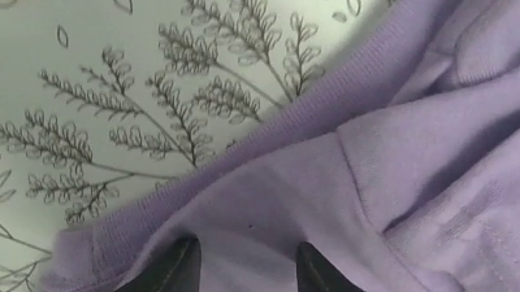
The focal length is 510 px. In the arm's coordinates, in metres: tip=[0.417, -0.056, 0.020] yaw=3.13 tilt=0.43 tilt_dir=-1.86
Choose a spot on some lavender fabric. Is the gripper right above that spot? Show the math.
Lavender fabric: at (494, 194)
Spot straight below the gripper: (242, 248)
Error right in the picture ≈ 0.071 m
Error up in the picture ≈ 0.019 m
Picture right, in the arm's axes = (cos(yaw), sin(yaw)) = (cos(3.13), sin(3.13)) = (-1.000, 0.012)
Picture up, in the arm's axes = (-sin(yaw), cos(yaw)) = (-0.012, -1.000)
Move = error right × picture right + error up × picture up = 0.071 × (-1.000, 0.012) + 0.019 × (-0.012, -1.000) = (-0.071, -0.018) m
Goal = tip + move = (0.417, -0.056) + (-0.071, -0.018) = (0.346, -0.074) m
Distance to move = √((-0.071)² + (-0.018)²) = 0.073 m
Lined up (within 0.02 m)? 0.073 ≥ 0.02, so no
